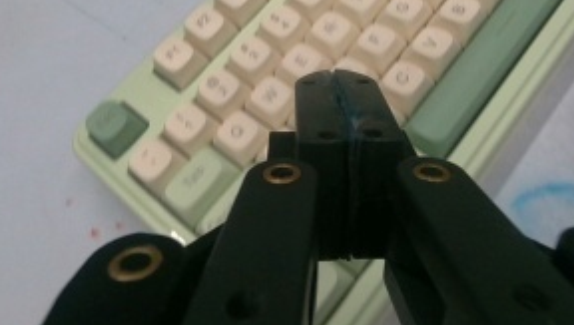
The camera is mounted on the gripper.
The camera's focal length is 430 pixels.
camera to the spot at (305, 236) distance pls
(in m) Approximately 0.063 meters.
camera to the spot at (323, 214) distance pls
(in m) Approximately 0.091 meters.
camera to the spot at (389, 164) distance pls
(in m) Approximately 0.088 meters.
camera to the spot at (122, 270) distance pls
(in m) Approximately 0.061 meters.
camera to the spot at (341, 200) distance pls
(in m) Approximately 0.091 meters.
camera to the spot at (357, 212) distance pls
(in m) Approximately 0.091 meters.
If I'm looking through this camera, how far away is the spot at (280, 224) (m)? Approximately 0.066 meters.
